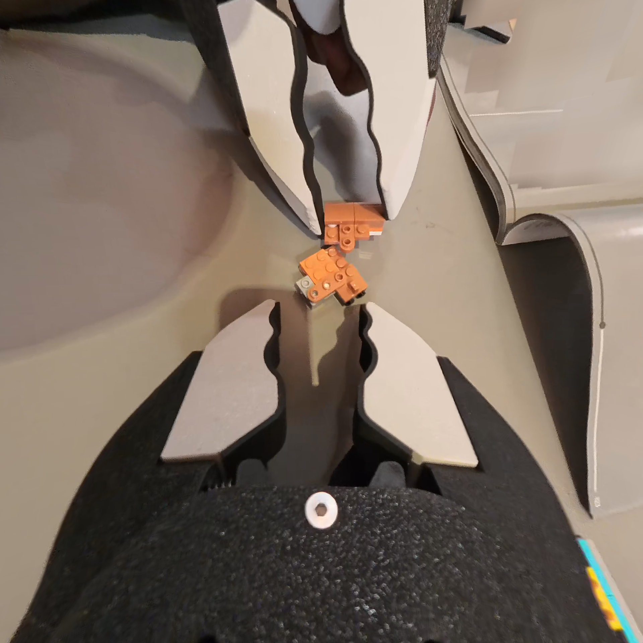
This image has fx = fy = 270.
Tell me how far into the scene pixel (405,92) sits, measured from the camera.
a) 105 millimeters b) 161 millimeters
a
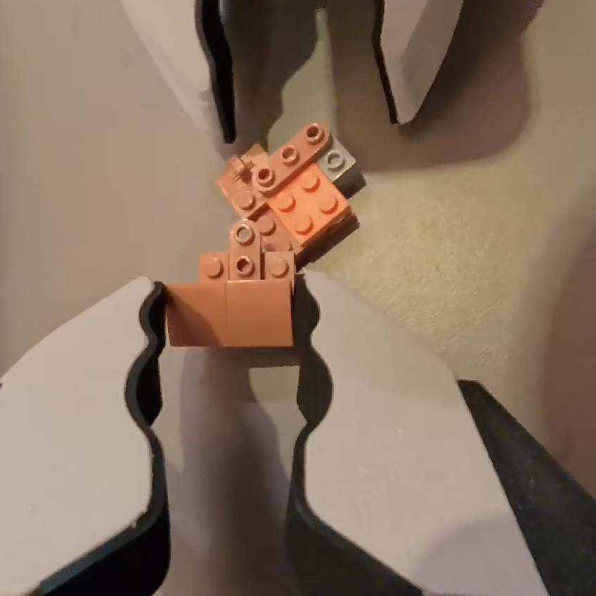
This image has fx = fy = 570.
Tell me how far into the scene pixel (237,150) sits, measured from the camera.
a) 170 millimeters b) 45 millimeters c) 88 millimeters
a
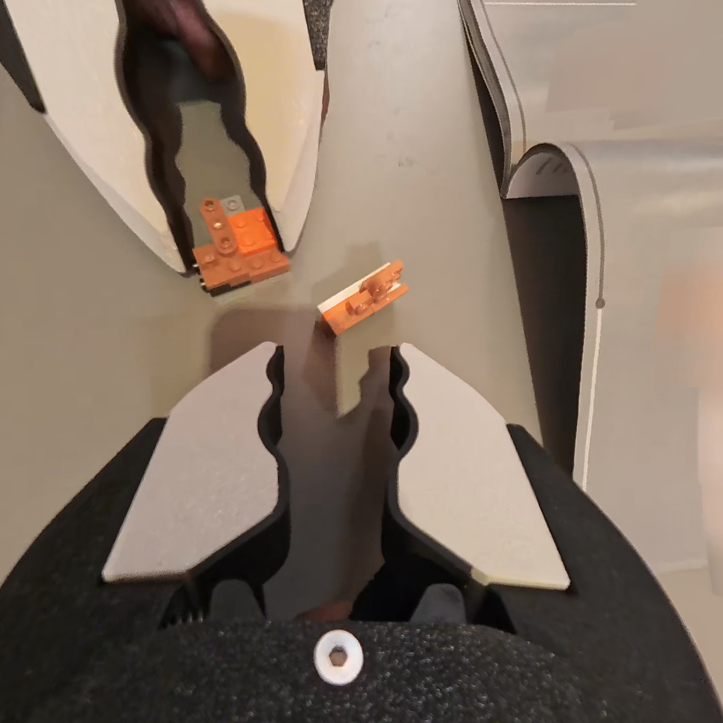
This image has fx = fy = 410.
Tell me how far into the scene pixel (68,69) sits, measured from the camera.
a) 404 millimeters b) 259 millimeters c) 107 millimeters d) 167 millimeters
c
